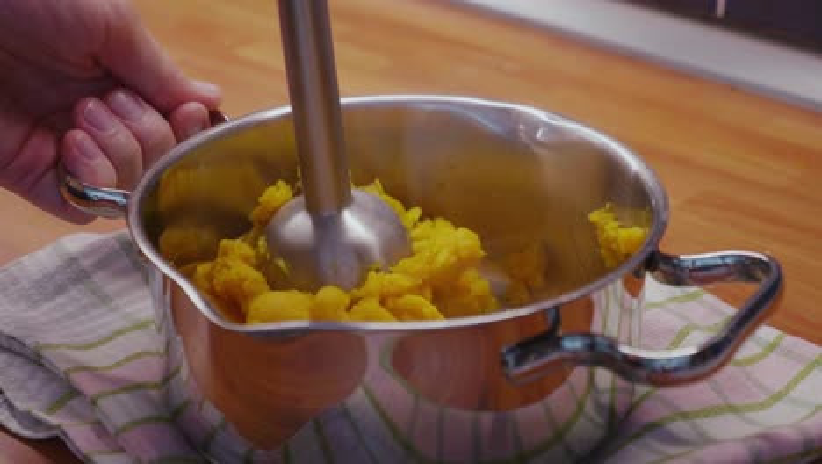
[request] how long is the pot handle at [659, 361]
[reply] 9.1 centimetres
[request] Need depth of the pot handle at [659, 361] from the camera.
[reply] 62.3 centimetres
